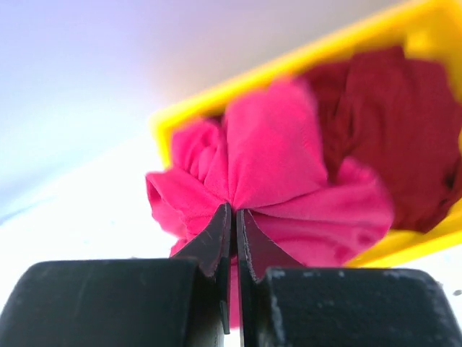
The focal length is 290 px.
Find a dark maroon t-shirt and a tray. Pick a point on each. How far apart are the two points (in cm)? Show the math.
Dark maroon t-shirt: at (390, 123), depth ≈ 30.6 cm
Tray: at (325, 54), depth ≈ 32.3 cm
Gap in the image plane ≈ 10.5 cm
Depth gap = 32.3 − 30.6 = 1.7 cm
Distance = √(gap in the image plane² + depth gap²) = √(10.5² + 1.7²) = 10.6 cm
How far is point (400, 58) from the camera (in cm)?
31.8
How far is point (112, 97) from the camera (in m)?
0.311
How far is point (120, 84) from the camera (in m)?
0.296
